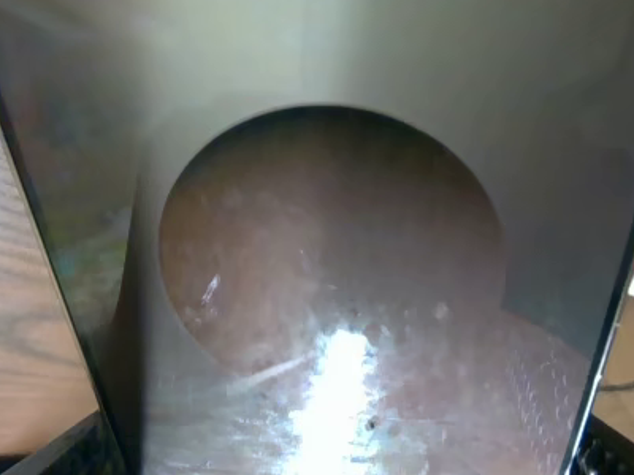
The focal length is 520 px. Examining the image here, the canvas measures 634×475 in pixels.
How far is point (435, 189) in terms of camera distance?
66 mm

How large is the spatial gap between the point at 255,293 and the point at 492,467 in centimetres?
5.2

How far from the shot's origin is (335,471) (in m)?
0.09

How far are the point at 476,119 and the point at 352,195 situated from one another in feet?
0.06

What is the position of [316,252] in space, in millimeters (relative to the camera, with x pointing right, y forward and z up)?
(0, 72, -2)

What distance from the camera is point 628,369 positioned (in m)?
0.80

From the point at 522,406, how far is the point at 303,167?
0.172ft

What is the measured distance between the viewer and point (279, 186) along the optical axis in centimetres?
6.8

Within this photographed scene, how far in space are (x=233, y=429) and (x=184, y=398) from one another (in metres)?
0.01

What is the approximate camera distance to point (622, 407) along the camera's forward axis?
31.17 inches

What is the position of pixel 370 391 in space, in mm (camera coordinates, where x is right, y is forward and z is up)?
(9, 81, -25)

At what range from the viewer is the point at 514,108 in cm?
6.2

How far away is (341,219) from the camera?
69mm

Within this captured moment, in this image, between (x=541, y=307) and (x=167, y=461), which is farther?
(x=167, y=461)

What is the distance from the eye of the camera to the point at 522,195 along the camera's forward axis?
66 millimetres

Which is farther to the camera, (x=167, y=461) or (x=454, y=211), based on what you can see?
(x=167, y=461)

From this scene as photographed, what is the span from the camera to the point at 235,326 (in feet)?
0.26

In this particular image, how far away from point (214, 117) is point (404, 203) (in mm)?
26

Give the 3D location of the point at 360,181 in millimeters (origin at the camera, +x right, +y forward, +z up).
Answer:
(6, 67, 7)

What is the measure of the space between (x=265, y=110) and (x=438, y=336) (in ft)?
0.13

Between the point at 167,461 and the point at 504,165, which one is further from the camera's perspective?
the point at 167,461
